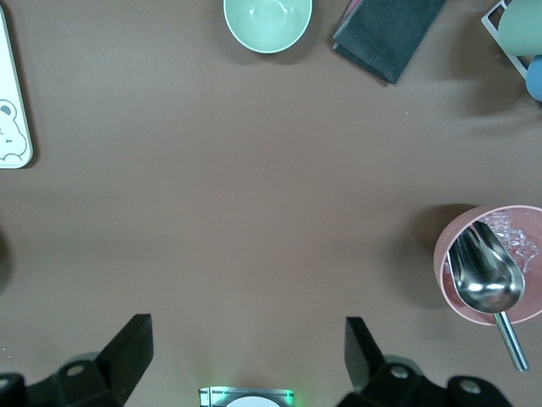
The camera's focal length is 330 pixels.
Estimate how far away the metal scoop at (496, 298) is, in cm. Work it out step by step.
Real size ≈ 8.1 cm
Edge pixels: (480, 311), (524, 278)
Size in the image = √((524 − 480)² + (311 − 278)²) = 55 px
Depth = focal length × real size / size in the image = 330 × 8.1 / 55 = 48.6 cm
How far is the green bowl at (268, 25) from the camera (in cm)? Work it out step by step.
Real size ≈ 10.9 cm
Edge pixels: (229, 26), (306, 26)
Size in the image = 306 − 229 = 77 px
Depth = focal length × real size / size in the image = 330 × 10.9 / 77 = 46.7 cm
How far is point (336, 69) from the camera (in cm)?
50.7
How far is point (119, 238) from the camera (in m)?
0.591
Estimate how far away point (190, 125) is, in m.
0.535
